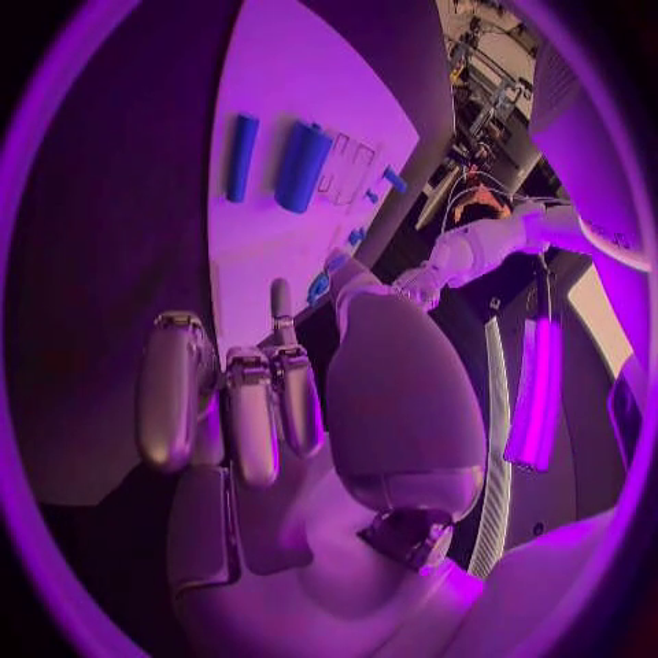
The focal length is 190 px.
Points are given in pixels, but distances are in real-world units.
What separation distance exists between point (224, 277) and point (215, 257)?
2.9 cm

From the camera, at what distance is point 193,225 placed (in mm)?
112

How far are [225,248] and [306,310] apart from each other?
0.375 m

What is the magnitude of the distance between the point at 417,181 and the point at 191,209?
61.7 cm

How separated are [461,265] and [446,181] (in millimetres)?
1459

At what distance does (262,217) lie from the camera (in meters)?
0.162

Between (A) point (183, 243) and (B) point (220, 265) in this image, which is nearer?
(A) point (183, 243)

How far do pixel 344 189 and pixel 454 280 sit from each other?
332 mm

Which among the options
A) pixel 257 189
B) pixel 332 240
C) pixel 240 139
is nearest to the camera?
pixel 240 139

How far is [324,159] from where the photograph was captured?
0.122 metres

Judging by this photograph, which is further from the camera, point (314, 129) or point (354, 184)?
point (354, 184)

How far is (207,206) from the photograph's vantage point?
0.359 feet

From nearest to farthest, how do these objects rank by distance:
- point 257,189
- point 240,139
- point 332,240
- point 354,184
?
1. point 240,139
2. point 257,189
3. point 354,184
4. point 332,240

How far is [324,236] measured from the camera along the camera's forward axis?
281mm

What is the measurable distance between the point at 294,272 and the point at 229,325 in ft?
0.390

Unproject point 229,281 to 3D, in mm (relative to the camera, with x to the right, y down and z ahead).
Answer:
(-105, -42, 185)

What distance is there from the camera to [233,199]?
109mm

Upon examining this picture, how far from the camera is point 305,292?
39.1 centimetres

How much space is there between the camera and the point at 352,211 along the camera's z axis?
11.45 inches

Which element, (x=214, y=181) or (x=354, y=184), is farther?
(x=354, y=184)

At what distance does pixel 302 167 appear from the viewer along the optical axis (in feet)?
0.399

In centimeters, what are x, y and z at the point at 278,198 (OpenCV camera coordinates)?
(-3.9, -9.2, 14.2)

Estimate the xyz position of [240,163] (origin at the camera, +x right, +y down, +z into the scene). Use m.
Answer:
(-0.054, -0.086, 0.094)
